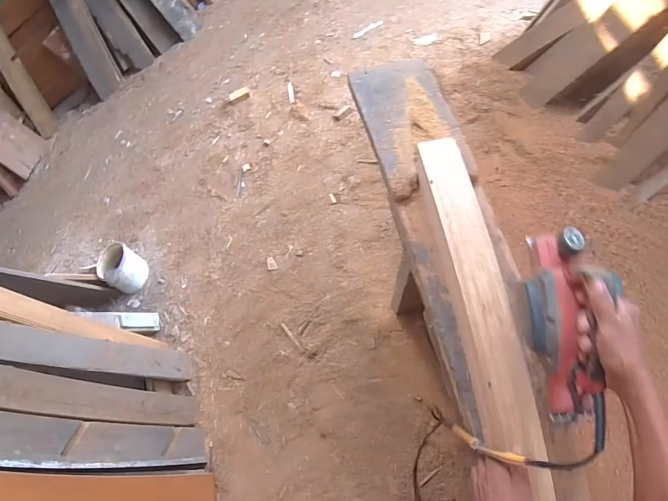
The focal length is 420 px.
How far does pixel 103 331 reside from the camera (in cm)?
128.4

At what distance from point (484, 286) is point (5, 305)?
117.4 cm

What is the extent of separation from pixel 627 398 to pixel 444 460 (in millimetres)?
972

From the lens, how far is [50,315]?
1063 millimetres

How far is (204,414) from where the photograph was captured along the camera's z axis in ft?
4.613

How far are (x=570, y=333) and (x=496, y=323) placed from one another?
13.5 centimetres

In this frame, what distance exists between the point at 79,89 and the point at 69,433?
103.34 inches

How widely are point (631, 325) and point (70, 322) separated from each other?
4.752 ft

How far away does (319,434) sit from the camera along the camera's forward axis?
1.324 metres

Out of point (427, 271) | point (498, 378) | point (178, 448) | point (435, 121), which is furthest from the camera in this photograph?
point (178, 448)

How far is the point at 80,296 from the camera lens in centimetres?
158.6

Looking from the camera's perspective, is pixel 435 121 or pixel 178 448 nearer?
pixel 435 121

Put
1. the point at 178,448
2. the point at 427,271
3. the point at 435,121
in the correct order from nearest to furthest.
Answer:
the point at 427,271
the point at 435,121
the point at 178,448

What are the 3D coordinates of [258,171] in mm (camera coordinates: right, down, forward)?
(-345, -360, 1852)

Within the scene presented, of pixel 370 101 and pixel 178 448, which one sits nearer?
pixel 370 101

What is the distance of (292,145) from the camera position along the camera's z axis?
1.873 metres

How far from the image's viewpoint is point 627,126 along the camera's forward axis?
3.384 feet

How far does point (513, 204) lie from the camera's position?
1.446 m

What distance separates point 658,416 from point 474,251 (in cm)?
38.2

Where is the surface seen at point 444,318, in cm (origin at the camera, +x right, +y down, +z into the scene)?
(19.6, 11.8, 71.5)

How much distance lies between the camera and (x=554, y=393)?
47.9 cm

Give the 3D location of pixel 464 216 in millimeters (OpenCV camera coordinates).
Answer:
(211, -59, 658)
